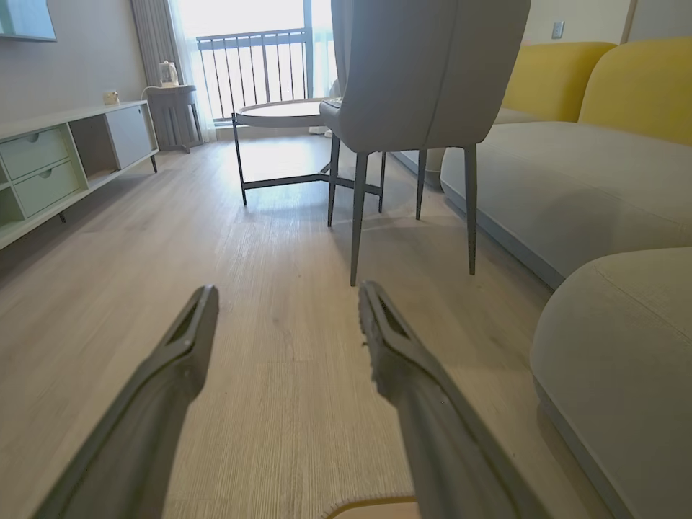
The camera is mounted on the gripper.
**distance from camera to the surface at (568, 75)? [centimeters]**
192.0 centimeters

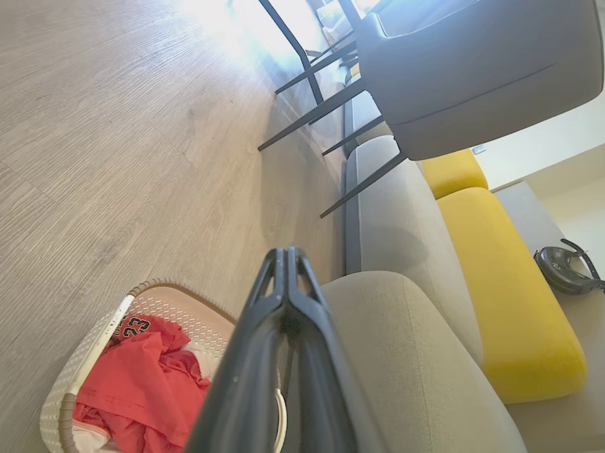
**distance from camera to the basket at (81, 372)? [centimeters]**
29.7 centimeters

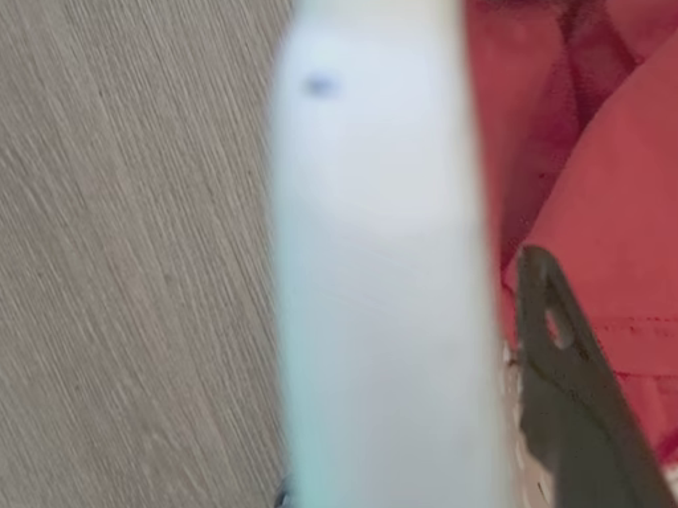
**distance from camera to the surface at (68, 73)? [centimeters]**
39.2 centimeters

